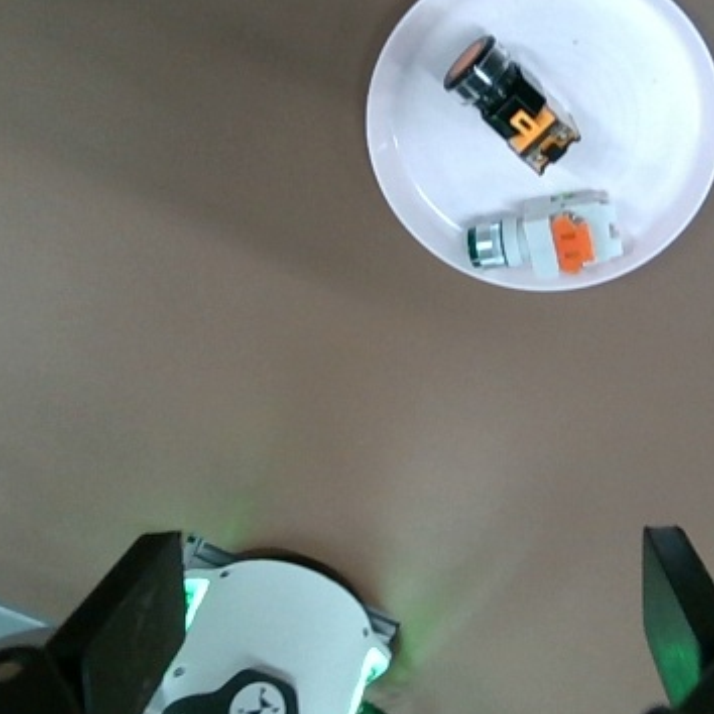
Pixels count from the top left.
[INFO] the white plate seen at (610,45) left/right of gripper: right
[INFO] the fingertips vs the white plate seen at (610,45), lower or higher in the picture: lower
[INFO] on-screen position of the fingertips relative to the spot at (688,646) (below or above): above
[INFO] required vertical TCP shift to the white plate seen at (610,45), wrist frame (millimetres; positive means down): -139
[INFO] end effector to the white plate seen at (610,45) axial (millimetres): 243
